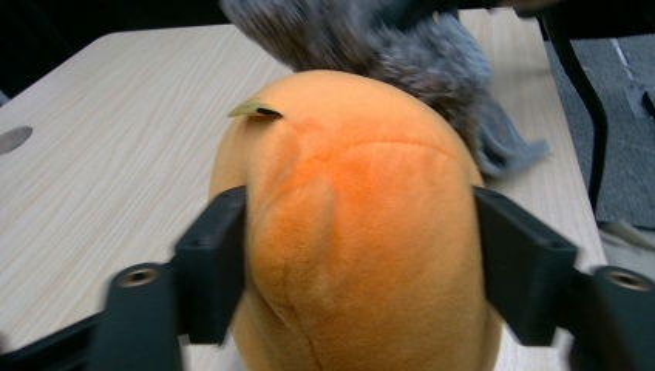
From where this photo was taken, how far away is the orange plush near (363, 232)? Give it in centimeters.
approximately 7.8cm
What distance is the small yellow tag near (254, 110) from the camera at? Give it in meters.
approximately 0.099m
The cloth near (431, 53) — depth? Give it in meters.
approximately 0.136m
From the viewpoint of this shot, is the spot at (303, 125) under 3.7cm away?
no
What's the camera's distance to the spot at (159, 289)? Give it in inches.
approximately 2.4in
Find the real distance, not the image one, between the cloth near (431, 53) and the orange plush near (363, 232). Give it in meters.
approximately 0.093m
